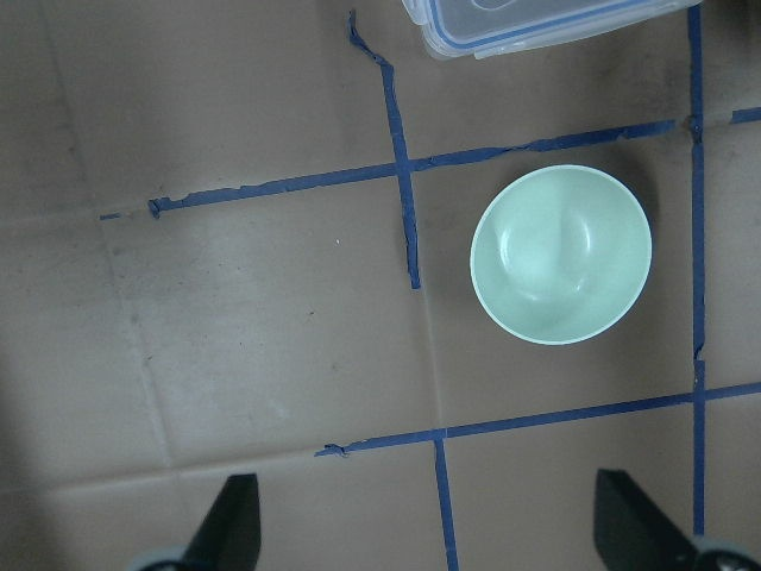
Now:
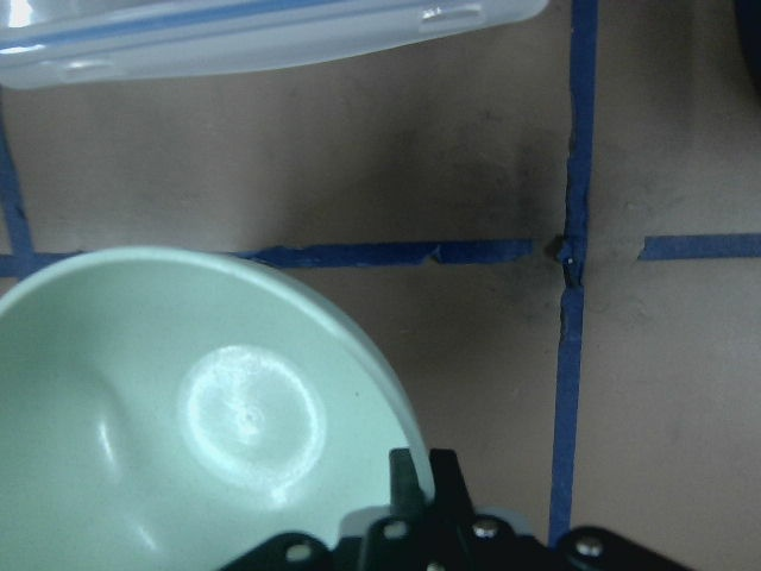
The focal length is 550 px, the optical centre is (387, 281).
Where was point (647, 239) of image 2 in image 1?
[734, 112]
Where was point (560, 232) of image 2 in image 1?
[689, 114]
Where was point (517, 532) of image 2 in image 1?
on the gripper
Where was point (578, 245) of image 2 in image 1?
[699, 119]
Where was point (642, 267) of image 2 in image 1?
[733, 127]
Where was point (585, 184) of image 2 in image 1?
[698, 83]
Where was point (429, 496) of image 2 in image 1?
on the gripper
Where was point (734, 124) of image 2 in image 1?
out of view
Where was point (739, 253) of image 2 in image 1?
out of view
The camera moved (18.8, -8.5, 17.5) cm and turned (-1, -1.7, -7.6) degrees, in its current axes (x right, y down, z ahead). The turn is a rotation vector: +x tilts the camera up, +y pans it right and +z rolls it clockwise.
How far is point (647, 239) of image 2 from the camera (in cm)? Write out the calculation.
Same point in image 1: (734, 112)
Lens distortion: small
Corrected for the turn = (734, 112) rotated by (1, 1.7, 7.6) degrees = (780, 148)
Shift in x = 780 - 647 = 133 px
Pixels from centre = 780 - 387 = 393 px
Depth = (focal length × move right - pixels from centre × move ahead) / shift = (550 × 18.8 - 393 × 17.5) / 133 = (10340 - 6877.5) / 133 = 3462.5 / 133 = 26.0 cm
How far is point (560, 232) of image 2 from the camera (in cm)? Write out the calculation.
Same point in image 1: (689, 114)
Lens distortion: small
Corrected for the turn = (689, 114) rotated by (1, 1.7, 7.6) degrees = (733, 144)
Shift in x = 733 - 560 = 173 px
Pixels from centre = 733 - 387 = 346 px
Depth = (focal length × move right - pixels from centre × move ahead) / shift = (550 × 18.8 - 346 × 17.5) / 173 = (10340 - 6055) / 173 = 4285 / 173 = 24.8 cm
